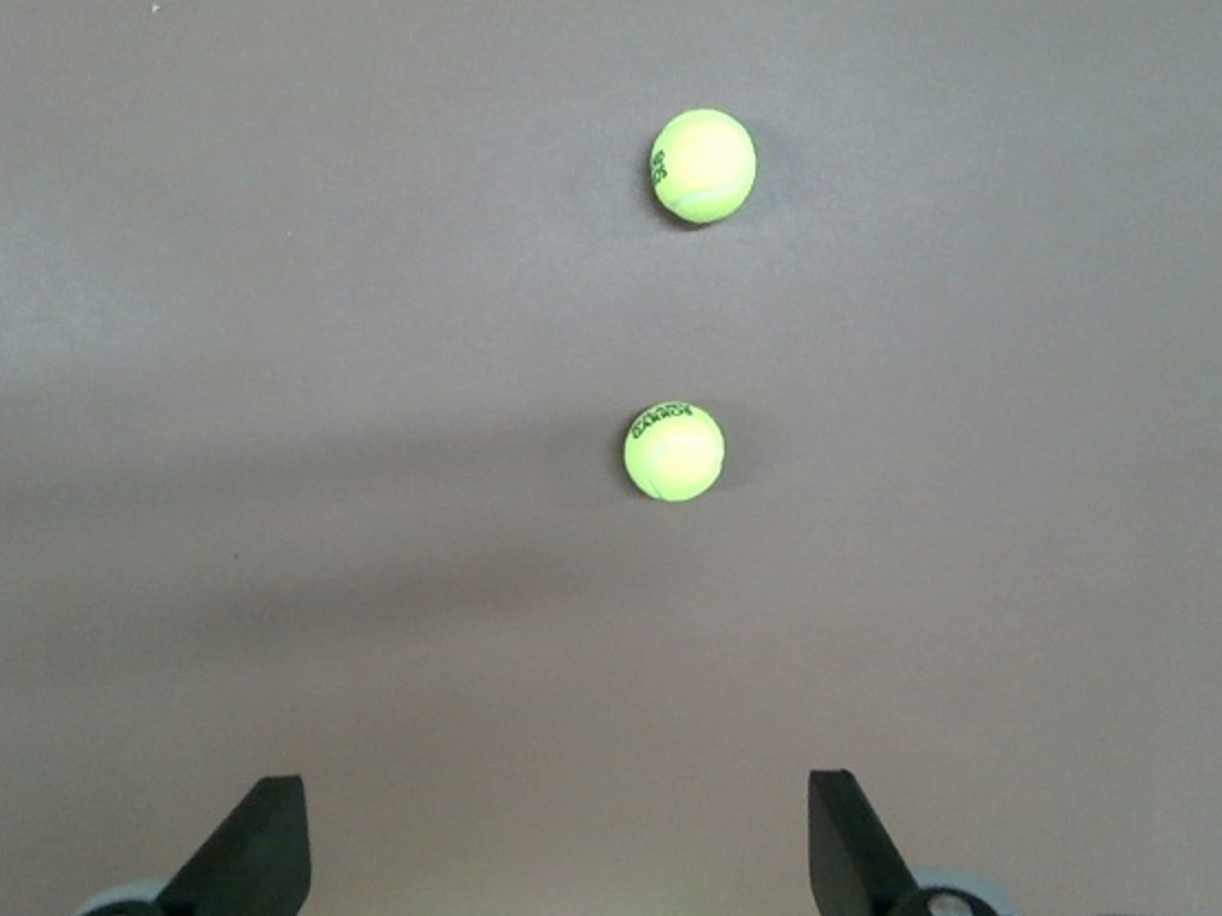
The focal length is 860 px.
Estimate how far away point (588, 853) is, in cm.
68.7
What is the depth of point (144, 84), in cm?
55.6
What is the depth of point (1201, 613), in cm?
66.1
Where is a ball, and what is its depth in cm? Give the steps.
Position in the image: (705, 155)
Edges: (702, 108), (702, 223)
Span in the image = 223 - 108 = 115 px
Physical span ≈ 6.9 cm
Depth = focal length · physical span / span in the image = 860 · 6.9 / 115 = 51.6 cm
